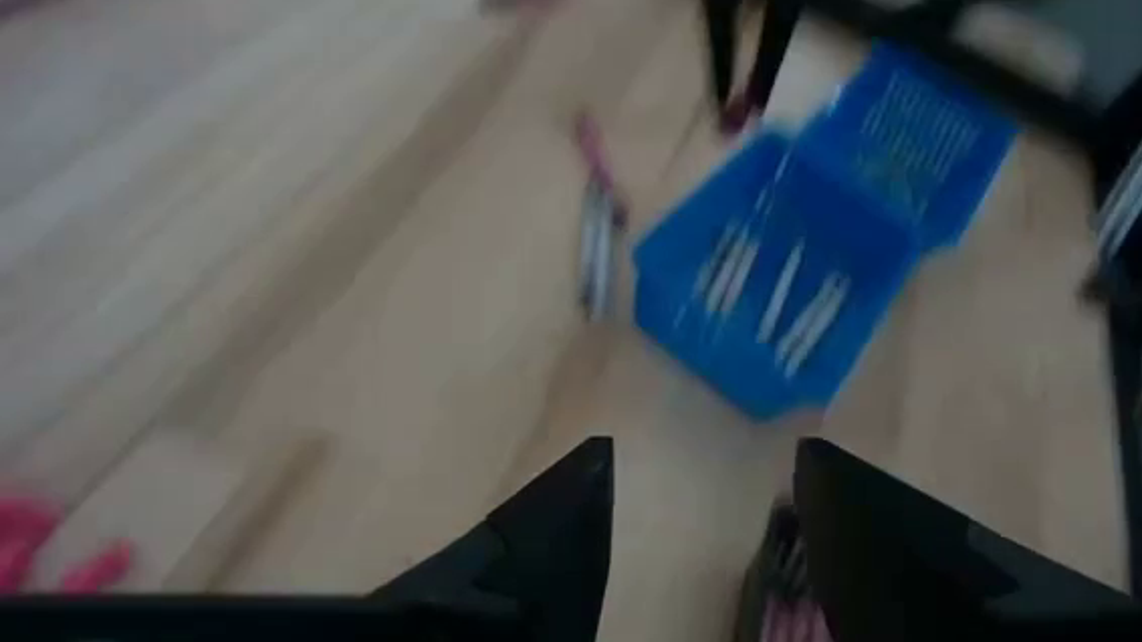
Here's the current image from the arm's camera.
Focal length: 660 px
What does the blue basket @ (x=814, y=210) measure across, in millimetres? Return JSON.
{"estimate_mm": 117}
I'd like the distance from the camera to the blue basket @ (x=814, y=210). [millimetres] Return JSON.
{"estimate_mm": 398}
